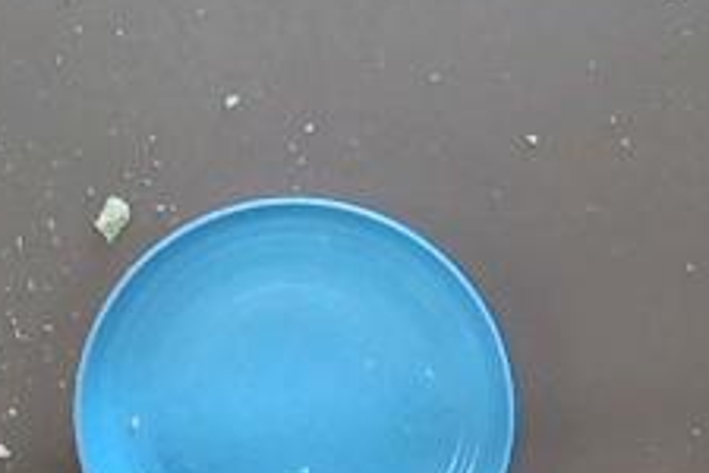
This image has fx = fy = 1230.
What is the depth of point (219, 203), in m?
0.556
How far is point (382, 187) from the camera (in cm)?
55.6
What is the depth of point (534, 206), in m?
0.558
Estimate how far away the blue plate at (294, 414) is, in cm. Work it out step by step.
Real size: about 19.9 cm
Edge pixels: (74, 414), (515, 414)
Apparent size = 515 - 74 = 441 px
Depth = focal length * real size / apparent size = 1230 * 19.9 / 441 = 55.5 cm
